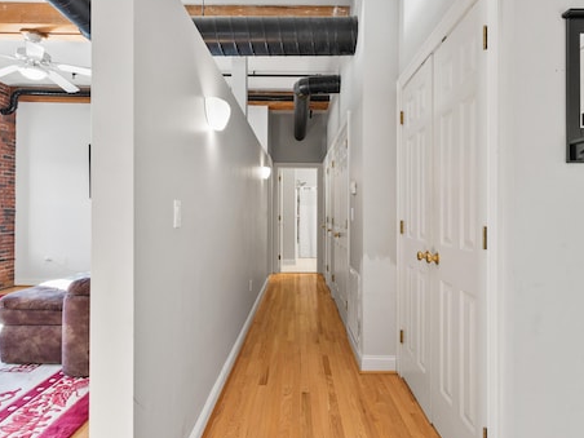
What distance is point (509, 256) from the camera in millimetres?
1337

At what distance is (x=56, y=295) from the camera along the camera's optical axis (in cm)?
306

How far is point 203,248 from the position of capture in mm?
2192

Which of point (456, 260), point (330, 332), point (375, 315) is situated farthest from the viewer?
point (330, 332)

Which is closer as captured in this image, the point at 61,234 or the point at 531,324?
the point at 531,324

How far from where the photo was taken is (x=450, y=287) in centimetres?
194

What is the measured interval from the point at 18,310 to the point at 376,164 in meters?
3.03

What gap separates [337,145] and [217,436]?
12.2ft

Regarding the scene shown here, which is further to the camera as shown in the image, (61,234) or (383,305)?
(61,234)

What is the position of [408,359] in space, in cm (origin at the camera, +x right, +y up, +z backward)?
(83, -100, -264)

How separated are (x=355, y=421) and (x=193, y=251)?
1.37 metres

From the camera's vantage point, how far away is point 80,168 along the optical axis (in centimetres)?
652

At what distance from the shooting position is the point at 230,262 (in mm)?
3114

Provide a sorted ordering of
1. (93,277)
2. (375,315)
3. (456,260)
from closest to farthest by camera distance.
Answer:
(93,277)
(456,260)
(375,315)

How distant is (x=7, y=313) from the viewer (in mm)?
2987

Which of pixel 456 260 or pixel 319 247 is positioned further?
pixel 319 247

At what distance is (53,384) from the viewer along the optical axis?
2.67m

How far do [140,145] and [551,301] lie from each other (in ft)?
4.95

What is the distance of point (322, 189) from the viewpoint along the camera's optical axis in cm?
780

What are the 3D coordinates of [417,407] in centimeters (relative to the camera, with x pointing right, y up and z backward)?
(80, -120, -237)

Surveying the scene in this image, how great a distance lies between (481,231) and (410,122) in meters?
1.31

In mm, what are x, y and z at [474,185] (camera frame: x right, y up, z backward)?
(804, 145, -1674)

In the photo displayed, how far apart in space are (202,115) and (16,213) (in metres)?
5.95
